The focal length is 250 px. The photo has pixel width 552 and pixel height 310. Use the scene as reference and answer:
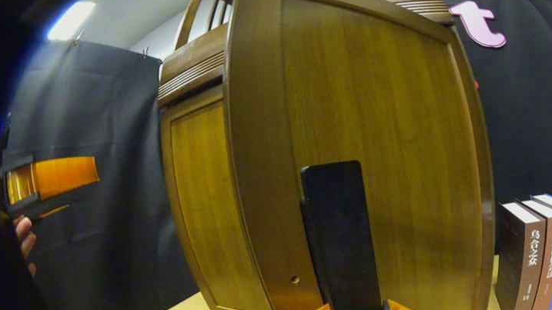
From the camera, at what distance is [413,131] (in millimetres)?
180

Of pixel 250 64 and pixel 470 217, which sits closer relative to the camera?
pixel 250 64

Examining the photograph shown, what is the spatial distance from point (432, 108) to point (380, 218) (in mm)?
130

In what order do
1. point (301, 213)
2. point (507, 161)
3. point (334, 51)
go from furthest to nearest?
point (507, 161)
point (334, 51)
point (301, 213)

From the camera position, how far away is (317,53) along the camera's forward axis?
159 mm

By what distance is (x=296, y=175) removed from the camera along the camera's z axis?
13.9 cm

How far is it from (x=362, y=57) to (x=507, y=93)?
68.6 centimetres

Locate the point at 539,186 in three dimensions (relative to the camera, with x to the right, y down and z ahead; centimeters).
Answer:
(75.0, 7.2, 39.9)

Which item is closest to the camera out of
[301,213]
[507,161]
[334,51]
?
[301,213]

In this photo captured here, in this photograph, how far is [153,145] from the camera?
1.087 meters

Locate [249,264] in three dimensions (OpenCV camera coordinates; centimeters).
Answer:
(-5.2, 19.4, 36.2)

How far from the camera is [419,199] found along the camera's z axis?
171 millimetres

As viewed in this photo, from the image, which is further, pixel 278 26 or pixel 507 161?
pixel 507 161

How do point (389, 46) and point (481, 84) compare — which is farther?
point (481, 84)

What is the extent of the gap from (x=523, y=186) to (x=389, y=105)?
0.673 meters

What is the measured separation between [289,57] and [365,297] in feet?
0.562

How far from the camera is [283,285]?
0.413ft

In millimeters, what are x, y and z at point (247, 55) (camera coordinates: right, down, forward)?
(-21, -67, 138)

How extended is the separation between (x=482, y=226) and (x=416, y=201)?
0.450 feet

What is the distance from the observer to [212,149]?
392 mm

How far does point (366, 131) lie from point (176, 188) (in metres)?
0.384

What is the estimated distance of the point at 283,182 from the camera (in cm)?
13.7

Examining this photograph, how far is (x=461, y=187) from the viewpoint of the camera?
7.57 inches
